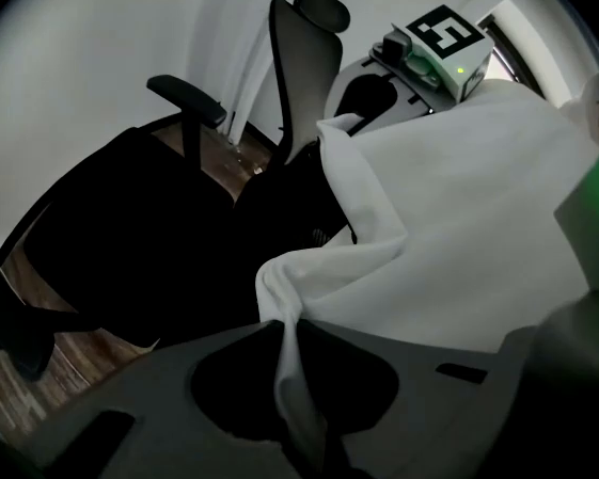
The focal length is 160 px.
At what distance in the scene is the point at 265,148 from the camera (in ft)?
4.04

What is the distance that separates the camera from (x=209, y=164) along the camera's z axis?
3.039 feet

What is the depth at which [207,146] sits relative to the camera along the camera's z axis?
0.96 m

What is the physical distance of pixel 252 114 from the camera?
106.2 cm
